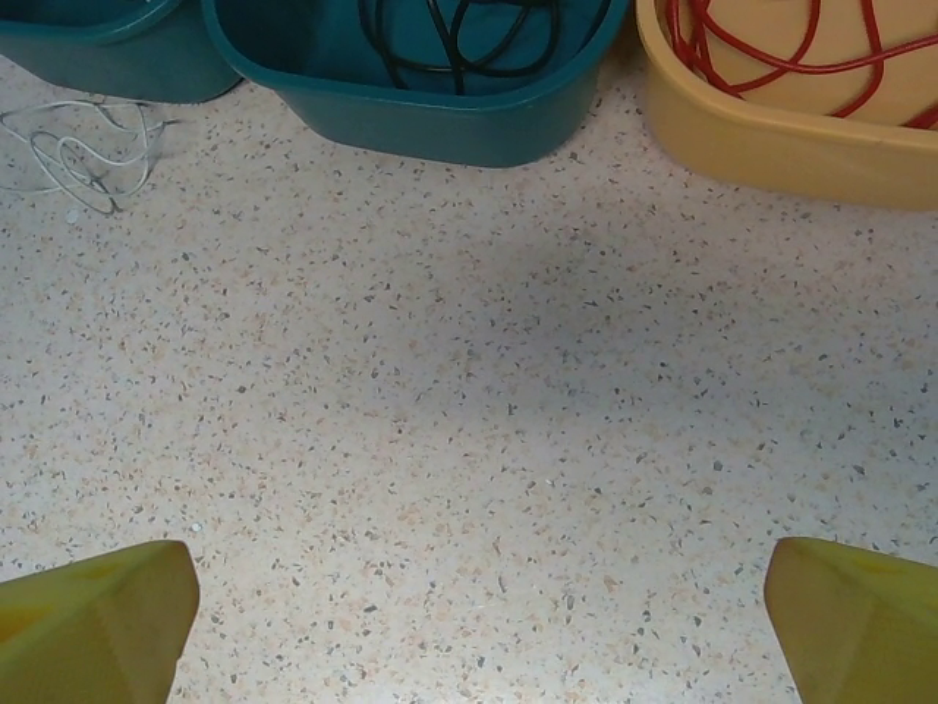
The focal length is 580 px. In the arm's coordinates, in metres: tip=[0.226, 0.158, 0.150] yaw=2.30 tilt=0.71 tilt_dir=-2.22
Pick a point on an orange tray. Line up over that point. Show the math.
Orange tray: at (777, 140)
Spot straight below the gripper: (535, 526)
Gap right in the image ≈ 0.087 m
Gap up in the image ≈ 0.123 m
Image right, in the arm's axes = (cos(yaw), sin(yaw)) = (cos(2.30), sin(2.30)) = (-0.666, 0.746)
Image up, in the arm's axes = (-sin(yaw), cos(yaw)) = (-0.746, -0.666)
Move = gap right · image right + gap up · image up = 0.087 · (-0.666, 0.746) + 0.123 · (-0.746, -0.666) = (-0.150, -0.017) m
Goal = tip + move = (0.226, 0.158) + (-0.150, -0.017) = (0.076, 0.141) m
Distance to move = √((-0.150)² + (-0.017)²) = 0.151 m
Lined up before moving (within 0.02 m)? 0.151 ≥ 0.02, so no
